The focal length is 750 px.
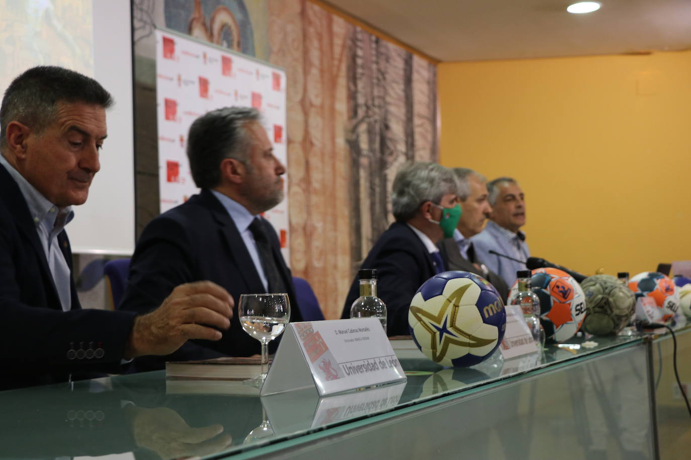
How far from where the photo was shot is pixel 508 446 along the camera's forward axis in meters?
1.21

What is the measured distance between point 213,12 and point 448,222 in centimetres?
196

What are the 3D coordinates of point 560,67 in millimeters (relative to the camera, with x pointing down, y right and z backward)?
(-1520, 2009, -7020)

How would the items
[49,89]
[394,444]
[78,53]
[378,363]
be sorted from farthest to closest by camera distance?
[78,53] > [49,89] > [378,363] > [394,444]

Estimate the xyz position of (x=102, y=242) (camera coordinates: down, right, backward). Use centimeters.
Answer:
(6, -111, -344)

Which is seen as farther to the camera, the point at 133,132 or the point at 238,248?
the point at 133,132

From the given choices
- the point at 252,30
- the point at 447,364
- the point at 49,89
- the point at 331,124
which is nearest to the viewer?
the point at 447,364

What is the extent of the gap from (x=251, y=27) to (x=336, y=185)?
1.36m

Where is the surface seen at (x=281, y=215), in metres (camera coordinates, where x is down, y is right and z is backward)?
(-0.09, -0.40, -4.77)

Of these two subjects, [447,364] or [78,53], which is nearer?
[447,364]

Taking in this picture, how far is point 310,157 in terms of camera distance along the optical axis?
518 centimetres

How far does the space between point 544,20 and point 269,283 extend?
444cm

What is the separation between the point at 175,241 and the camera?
2.30m

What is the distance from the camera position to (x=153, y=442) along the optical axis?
0.74 metres

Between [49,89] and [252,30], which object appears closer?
[49,89]

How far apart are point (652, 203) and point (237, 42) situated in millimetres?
4222

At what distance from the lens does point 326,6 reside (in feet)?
18.1

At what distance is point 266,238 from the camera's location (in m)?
2.65

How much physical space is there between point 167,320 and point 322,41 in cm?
436

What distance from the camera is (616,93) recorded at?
22.7 feet

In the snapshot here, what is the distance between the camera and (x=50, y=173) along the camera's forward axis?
1853 millimetres

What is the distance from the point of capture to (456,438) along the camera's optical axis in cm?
104

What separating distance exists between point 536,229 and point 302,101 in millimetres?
2960
